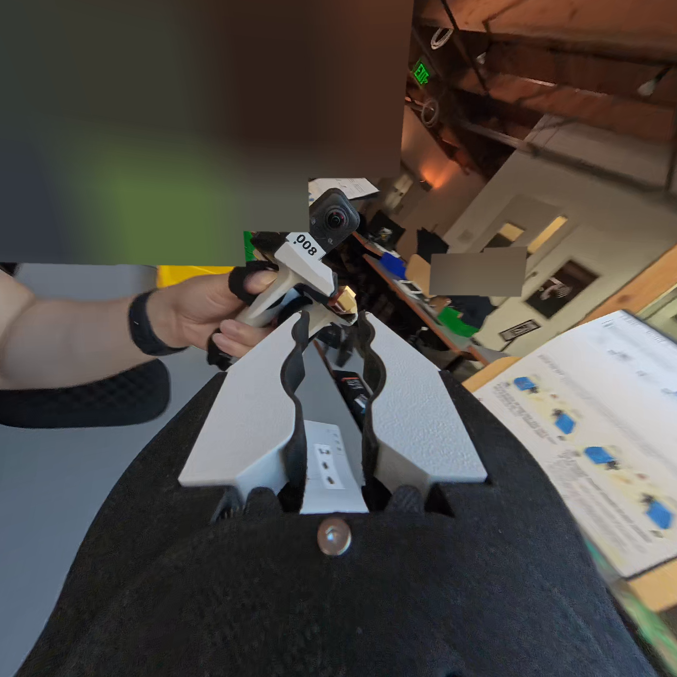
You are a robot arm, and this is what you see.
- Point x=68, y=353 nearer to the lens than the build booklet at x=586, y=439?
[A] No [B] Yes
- [B]
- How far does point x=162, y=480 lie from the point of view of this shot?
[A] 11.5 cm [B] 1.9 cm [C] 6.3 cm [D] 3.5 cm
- [C]
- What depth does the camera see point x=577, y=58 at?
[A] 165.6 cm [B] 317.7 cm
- [B]
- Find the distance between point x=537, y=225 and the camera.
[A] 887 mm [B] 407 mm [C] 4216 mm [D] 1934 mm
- [C]
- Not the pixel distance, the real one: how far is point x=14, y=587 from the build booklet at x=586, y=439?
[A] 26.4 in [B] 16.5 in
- [A]
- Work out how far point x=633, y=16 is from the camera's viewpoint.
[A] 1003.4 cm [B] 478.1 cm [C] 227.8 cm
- [C]
